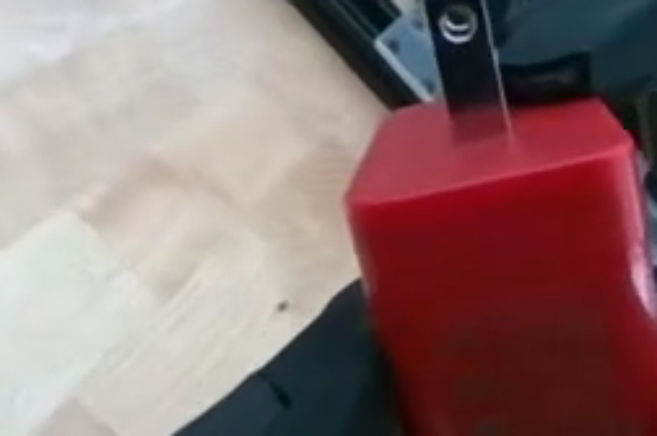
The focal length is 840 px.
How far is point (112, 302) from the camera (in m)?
0.275
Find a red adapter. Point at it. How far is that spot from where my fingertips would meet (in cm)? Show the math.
Where the fingertips would meet: at (521, 296), depth ≈ 11.0 cm
Red adapter: at (497, 195), depth ≈ 7.6 cm
Forward = object depth − fingertip depth = 7.6 − 11.0 = -3.4 cm
Right of the fingertips ≈ -0.5 cm
Down from the fingertips ≈ -1.5 cm
Distance = √(forward² + right² + down²) = √((-3.4)² + (-0.5)² + (-1.5)²) = 3.7 cm
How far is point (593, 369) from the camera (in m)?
0.080
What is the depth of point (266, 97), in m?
0.412
